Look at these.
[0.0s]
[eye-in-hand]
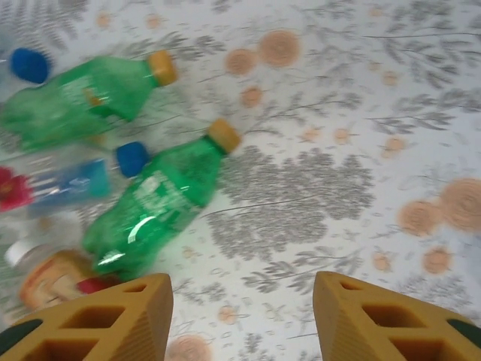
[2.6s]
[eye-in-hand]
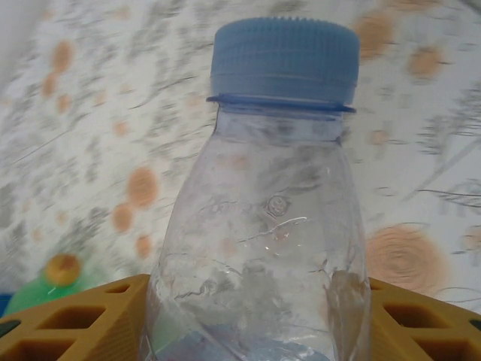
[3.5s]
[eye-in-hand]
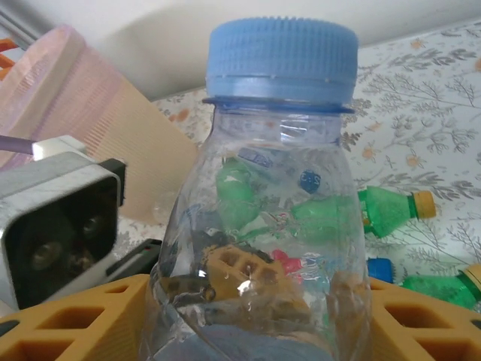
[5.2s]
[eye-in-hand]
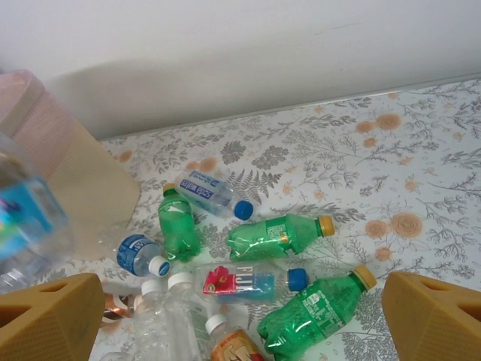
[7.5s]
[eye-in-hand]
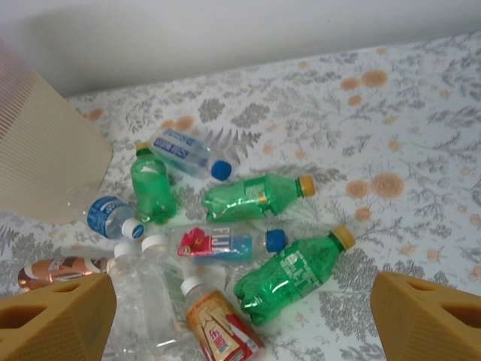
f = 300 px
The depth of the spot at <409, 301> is 0.074 meters.
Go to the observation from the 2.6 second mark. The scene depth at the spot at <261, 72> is 0.075 meters.
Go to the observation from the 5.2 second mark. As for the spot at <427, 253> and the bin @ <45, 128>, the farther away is the bin @ <45, 128>.
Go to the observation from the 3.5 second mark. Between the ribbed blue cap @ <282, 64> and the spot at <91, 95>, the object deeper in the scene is the spot at <91, 95>.
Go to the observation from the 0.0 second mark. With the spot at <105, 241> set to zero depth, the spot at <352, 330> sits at -0.176 meters.
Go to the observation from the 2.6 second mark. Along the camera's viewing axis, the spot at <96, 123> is 0.313 meters out.
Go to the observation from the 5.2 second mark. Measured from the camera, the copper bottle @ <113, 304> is 0.481 meters away.
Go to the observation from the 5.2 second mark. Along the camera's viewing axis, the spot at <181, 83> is 0.698 meters out.
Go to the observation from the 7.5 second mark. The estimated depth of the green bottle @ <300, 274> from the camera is 0.341 meters.
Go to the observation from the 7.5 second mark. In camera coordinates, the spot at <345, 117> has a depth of 0.485 meters.
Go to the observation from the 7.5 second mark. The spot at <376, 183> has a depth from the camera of 0.420 meters.
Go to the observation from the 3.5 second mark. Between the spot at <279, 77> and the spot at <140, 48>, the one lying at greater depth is the spot at <140, 48>.
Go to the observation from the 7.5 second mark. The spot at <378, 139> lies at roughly 0.449 meters from the camera.
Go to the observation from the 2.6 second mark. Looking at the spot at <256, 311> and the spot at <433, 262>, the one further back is the spot at <433, 262>.
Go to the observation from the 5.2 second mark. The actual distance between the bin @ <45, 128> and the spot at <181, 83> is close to 0.328 meters.
